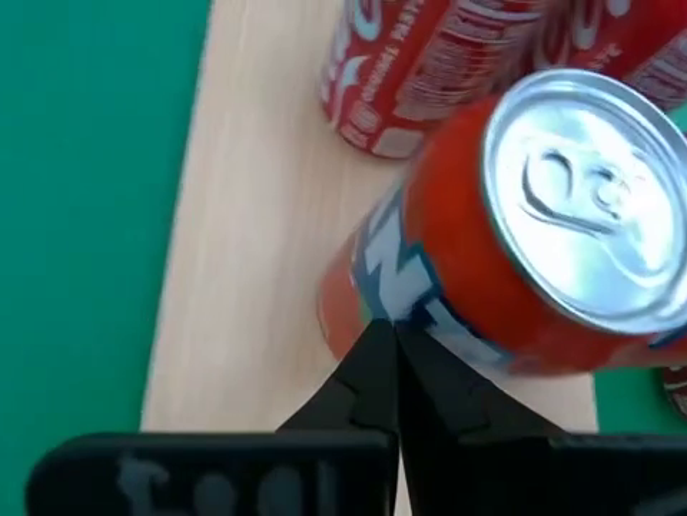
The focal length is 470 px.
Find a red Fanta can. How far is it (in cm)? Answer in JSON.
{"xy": [536, 248], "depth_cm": 8.8}
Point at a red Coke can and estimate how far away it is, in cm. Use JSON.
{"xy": [421, 50], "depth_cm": 15.0}
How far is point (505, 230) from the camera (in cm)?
8.6
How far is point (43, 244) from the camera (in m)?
0.21
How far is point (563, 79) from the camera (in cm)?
10.0
